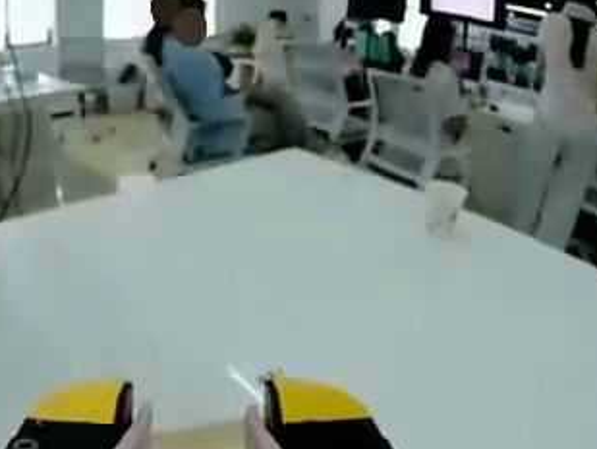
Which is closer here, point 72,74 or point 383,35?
point 383,35

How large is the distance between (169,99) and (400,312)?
1.54m

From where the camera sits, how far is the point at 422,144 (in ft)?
6.38

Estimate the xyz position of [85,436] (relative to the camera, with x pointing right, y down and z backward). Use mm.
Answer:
(-40, 45, -67)

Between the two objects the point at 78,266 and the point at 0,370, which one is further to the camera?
the point at 78,266

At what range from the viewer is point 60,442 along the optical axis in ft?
0.21

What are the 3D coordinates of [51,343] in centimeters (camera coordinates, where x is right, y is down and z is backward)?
(-24.4, 12.9, -35.0)

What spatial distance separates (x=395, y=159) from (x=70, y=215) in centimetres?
171.5

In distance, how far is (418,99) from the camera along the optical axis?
1.86 meters

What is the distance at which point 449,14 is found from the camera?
2261mm

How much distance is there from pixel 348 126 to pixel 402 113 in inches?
15.14

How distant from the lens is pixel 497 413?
34.8 centimetres

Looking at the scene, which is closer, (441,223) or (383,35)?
(441,223)

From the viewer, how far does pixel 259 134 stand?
6.578 feet

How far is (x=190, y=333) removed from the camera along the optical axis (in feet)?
1.34

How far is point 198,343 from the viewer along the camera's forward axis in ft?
1.30

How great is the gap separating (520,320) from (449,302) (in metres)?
0.11

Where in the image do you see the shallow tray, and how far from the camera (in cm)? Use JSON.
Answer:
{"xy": [198, 436], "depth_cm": 27.5}
